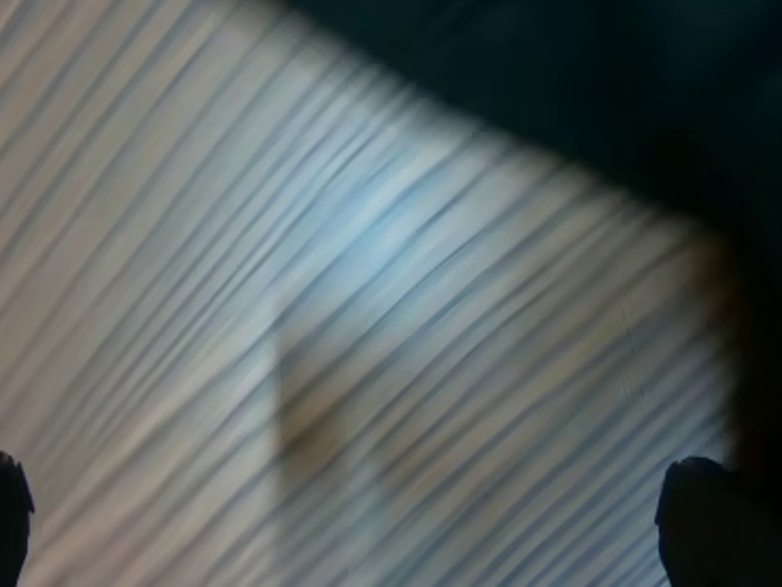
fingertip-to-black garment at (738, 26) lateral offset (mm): right by 91
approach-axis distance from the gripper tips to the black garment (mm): 93
